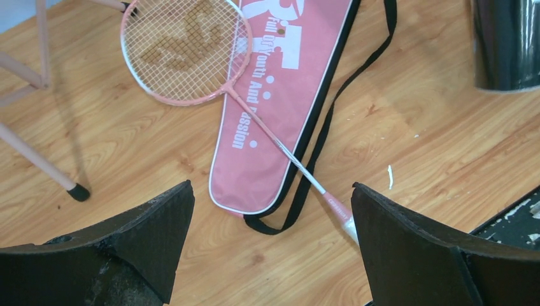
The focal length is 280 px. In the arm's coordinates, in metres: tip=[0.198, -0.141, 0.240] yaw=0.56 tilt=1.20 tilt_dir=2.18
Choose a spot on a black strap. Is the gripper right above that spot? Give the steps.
Black strap: pixel (253, 221)
Spot straight below the gripper: (292, 219)
Offset right in the picture ≈ -0.050 m
Offset up in the picture ≈ -0.003 m
Picture right, in the arm's axes = (cos(yaw), sin(yaw)) = (cos(0.56), sin(0.56)) = (0.847, 0.531)
Picture up, in the arm's axes = (-sin(yaw), cos(yaw)) = (-0.531, 0.847)
Move = offset right × picture right + offset up × picture up = -0.050 × (0.847, 0.531) + (-0.003) × (-0.531, 0.847) = (-0.041, -0.029) m
Goal = tip + move = (0.198, -0.141) + (-0.041, -0.029) = (0.157, -0.170) m
Distance to move = √((-0.041)² + (-0.029)²) = 0.050 m
Lined up (within 0.02 m)? 0.050 ≥ 0.02, so no
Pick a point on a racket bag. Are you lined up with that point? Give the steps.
Racket bag: pixel (300, 29)
Spot straight below the gripper: (292, 219)
Offset right in the picture ≈ 0.016 m
Offset up in the picture ≈ 0.292 m
Picture right, in the arm's axes = (cos(yaw), sin(yaw)) = (cos(0.56), sin(0.56)) = (0.847, 0.531)
Picture up, in the arm's axes = (-sin(yaw), cos(yaw)) = (-0.531, 0.847)
Move = offset right × picture right + offset up × picture up = 0.016 × (0.847, 0.531) + 0.292 × (-0.531, 0.847) = (-0.141, 0.256) m
Goal = tip + move = (0.198, -0.141) + (-0.141, 0.256) = (0.057, 0.115) m
Distance to move = √((-0.141)² + 0.256²) = 0.292 m
Lined up (within 0.02 m)? 0.292 ≥ 0.02, so no
